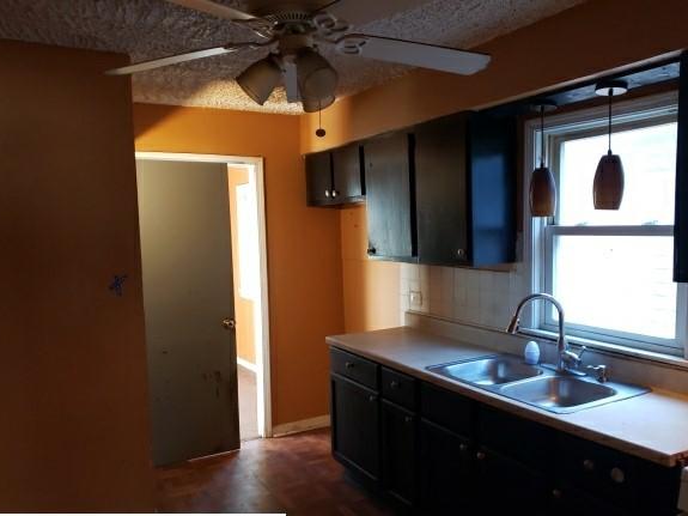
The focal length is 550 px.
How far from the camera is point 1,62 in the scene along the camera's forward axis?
2.24m

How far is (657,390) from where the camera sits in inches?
82.4

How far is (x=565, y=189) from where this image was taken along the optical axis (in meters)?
2.58

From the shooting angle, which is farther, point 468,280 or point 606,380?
point 468,280

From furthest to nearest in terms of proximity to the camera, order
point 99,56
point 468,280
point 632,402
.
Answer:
1. point 468,280
2. point 99,56
3. point 632,402

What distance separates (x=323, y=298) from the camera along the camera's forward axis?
4110mm

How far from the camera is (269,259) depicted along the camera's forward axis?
3911mm

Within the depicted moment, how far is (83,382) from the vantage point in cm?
242

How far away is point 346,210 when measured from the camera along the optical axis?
4.03 m

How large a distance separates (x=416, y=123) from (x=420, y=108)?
80 millimetres

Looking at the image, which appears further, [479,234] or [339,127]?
[339,127]

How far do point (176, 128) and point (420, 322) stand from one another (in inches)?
78.7

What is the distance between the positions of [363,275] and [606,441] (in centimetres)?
240

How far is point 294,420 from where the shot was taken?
160 inches

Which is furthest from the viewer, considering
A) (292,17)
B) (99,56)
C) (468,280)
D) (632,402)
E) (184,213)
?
(184,213)

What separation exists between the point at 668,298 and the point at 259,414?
286 centimetres

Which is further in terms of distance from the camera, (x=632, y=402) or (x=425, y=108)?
(x=425, y=108)

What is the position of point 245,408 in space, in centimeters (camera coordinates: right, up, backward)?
(-83, -127, -461)

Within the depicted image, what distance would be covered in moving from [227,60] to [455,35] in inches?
42.5

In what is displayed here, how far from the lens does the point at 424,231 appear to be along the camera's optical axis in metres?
2.85

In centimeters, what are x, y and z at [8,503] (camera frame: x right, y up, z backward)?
(-140, -103, -229)

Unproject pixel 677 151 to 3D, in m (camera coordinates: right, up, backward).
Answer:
(1.09, 0.35, -1.78)

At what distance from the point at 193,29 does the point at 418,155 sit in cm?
124
